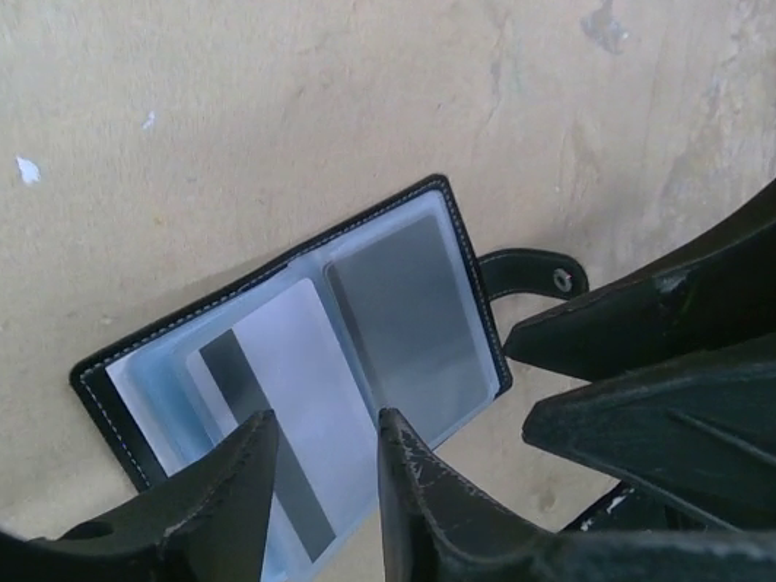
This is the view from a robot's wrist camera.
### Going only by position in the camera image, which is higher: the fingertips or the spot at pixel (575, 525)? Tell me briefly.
In the camera image, the fingertips appear higher than the spot at pixel (575, 525).

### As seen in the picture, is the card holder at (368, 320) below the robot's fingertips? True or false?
False.

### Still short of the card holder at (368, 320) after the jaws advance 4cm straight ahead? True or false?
True

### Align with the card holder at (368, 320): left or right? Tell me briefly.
From the hand's current position, the card holder at (368, 320) is to the right.

